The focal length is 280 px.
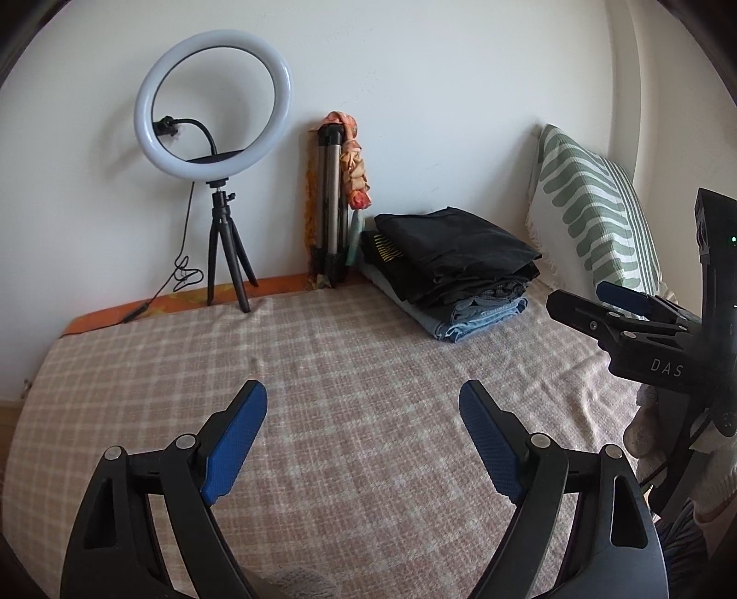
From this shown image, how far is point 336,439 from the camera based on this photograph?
0.272 m

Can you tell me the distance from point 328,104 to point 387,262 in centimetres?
30.4

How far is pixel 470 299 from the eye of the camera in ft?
1.281

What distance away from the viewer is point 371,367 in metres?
0.364

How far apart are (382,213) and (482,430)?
518mm

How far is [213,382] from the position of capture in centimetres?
31.8

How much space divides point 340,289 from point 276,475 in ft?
1.145

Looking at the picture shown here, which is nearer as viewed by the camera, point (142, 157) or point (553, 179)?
point (142, 157)

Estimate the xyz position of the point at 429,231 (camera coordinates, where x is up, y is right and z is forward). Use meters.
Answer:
(0.125, 0.111, 0.452)

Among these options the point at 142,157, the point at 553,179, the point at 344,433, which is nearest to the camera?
the point at 344,433

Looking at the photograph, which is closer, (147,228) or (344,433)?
(344,433)

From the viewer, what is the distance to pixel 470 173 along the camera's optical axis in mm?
566

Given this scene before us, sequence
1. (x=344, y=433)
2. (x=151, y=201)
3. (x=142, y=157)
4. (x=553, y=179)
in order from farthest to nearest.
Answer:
(x=553, y=179)
(x=151, y=201)
(x=142, y=157)
(x=344, y=433)

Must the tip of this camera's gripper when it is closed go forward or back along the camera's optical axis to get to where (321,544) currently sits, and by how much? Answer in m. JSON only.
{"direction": "forward", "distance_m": 0.047}

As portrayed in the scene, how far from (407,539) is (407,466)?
3.08 inches

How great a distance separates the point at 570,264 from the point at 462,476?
592mm

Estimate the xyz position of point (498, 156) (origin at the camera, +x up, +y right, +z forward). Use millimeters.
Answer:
(364, 329, 561)

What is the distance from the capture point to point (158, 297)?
475 mm

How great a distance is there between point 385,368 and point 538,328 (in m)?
0.302

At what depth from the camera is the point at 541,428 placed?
27.5 cm

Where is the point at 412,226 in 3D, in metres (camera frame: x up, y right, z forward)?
(0.141, 0.087, 0.478)

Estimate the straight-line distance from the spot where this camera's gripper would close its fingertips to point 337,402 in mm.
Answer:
201

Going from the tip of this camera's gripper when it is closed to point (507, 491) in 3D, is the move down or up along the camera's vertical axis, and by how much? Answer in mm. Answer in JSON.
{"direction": "down", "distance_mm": 18}

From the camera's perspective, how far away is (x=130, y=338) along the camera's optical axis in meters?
0.364

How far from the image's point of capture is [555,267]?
597mm

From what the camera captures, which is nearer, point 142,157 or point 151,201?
point 142,157

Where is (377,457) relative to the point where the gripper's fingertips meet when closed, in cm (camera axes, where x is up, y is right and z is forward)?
(-11.8, 1.4, 12.6)
